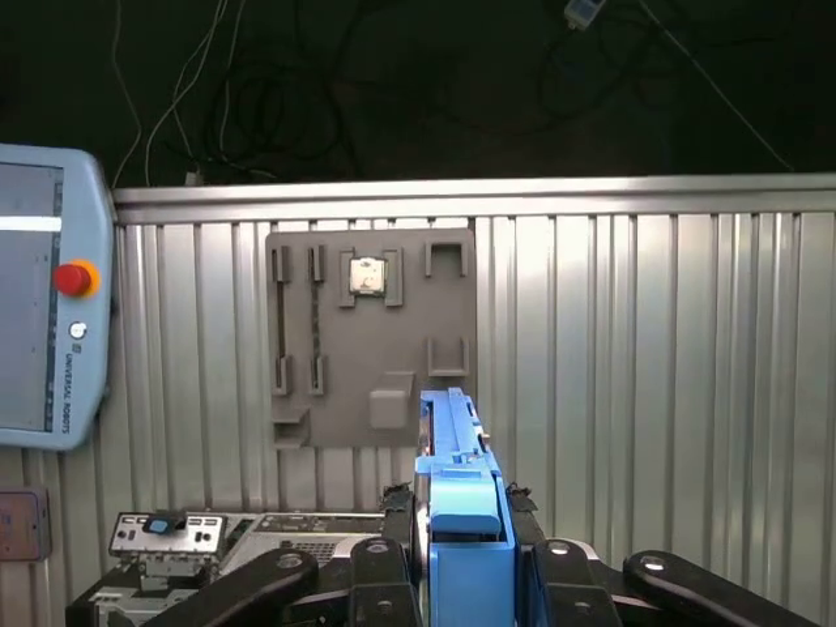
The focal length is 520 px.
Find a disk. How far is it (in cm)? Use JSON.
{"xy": [451, 456], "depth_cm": 16.0}
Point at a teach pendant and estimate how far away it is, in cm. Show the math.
Location: (47, 301)
Edges: (56, 148), (56, 451)
Apparent span = 451 - 148 = 303 px
True span ≈ 29.4 cm
Distance = focal length · true span / apparent span = 520 · 29.4 / 303 = 50.5 cm
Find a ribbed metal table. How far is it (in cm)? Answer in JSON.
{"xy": [655, 366], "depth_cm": 51.4}
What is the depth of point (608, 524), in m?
0.526
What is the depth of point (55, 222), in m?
0.493
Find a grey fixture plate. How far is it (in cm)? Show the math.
Location: (371, 338)
Edges: (369, 231), (375, 446)
Apparent span = √((375 - 369)² + (446 - 231)²) = 215 px
True span ≈ 21.6 cm
Distance = focal length · true span / apparent span = 520 · 21.6 / 215 = 52.2 cm
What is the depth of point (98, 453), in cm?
54.3
